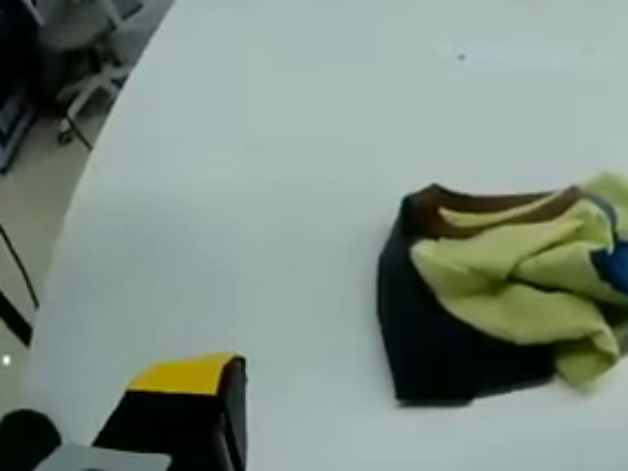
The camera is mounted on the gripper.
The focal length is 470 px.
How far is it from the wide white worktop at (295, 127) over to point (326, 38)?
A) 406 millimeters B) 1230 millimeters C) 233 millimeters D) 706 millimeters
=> C
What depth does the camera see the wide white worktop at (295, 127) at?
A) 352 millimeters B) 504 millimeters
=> B
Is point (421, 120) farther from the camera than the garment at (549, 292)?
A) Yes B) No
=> A
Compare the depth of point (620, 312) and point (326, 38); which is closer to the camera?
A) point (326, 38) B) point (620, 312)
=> B
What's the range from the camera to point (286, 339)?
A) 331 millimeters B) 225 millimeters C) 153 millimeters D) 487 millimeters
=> A
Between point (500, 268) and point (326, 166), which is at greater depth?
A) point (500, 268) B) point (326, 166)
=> B
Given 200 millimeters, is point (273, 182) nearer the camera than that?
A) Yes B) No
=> B
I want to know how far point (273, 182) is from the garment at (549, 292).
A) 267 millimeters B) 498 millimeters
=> A
